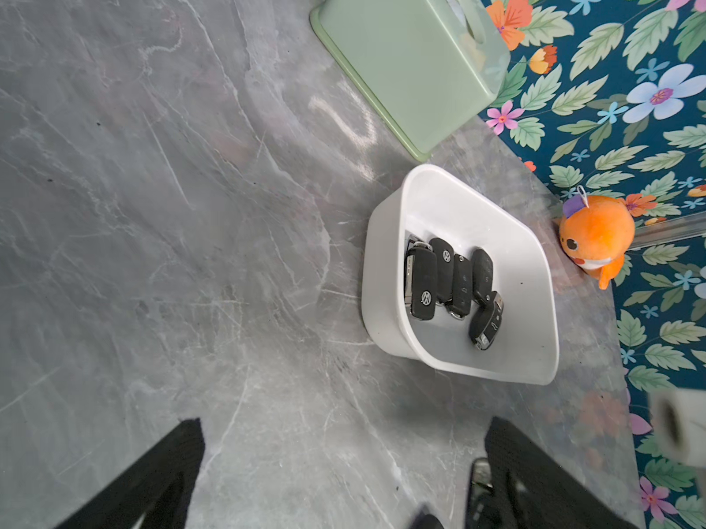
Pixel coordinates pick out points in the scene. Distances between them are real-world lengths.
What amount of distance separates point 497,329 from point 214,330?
0.300 m

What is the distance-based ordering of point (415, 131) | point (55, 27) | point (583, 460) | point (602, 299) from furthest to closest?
point (602, 299) > point (583, 460) > point (415, 131) > point (55, 27)

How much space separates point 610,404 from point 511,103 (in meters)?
0.537

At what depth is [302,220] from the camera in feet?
0.824

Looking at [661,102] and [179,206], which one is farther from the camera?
[661,102]

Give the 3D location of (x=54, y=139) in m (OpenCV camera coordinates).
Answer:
(-0.173, -0.068, 0.169)

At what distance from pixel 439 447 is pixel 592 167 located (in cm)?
57.9

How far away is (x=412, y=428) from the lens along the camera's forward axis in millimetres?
271

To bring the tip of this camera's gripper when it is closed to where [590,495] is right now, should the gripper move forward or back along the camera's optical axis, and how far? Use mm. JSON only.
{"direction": "back", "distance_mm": 31}

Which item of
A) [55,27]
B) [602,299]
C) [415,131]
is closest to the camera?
[55,27]

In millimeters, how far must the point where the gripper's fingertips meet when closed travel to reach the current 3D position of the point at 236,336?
134

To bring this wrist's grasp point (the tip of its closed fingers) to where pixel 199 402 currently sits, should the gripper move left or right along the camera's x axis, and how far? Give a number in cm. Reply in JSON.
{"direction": "left", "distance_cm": 9.5}

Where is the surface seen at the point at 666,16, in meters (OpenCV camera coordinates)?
(0.383, -0.284, 0.366)

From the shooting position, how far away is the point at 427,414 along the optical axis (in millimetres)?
285

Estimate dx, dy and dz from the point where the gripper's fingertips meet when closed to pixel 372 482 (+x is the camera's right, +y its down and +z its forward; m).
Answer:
(0.016, 0.113, 0.141)

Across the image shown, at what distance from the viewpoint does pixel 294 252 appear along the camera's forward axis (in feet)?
0.788

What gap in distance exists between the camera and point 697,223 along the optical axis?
0.610 metres

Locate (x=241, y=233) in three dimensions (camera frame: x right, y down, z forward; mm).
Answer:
(-83, -21, 219)

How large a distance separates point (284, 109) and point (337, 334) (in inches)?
7.53

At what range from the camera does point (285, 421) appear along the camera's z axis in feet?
0.685

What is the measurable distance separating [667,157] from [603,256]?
21.5 centimetres

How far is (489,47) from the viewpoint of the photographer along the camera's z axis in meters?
0.308

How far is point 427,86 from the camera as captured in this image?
11.80 inches

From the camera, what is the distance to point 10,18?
0.559 feet

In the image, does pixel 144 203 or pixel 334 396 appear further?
pixel 334 396

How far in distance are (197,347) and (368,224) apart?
178mm
